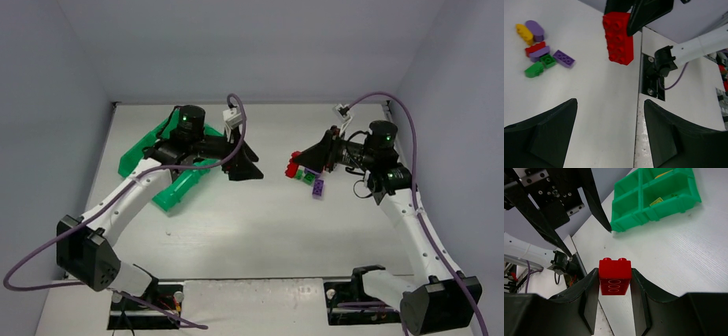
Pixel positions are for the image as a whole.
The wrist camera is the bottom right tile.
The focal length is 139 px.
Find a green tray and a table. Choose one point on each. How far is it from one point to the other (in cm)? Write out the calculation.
Green tray: at (658, 209), depth ≈ 46.4 cm
Table: at (686, 255), depth ≈ 40.4 cm
Difference across the image ≈ 16.7 cm
Depth difference = 46.4 - 40.4 = 6.0 cm
Total distance = √(difference across the image² + depth difference²) = √(16.7² + 6.0²) = 17.7 cm
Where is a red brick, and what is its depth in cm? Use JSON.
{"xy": [615, 283], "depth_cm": 14.2}
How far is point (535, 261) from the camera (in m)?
0.512
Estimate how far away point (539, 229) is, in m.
0.208
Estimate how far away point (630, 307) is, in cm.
43.9
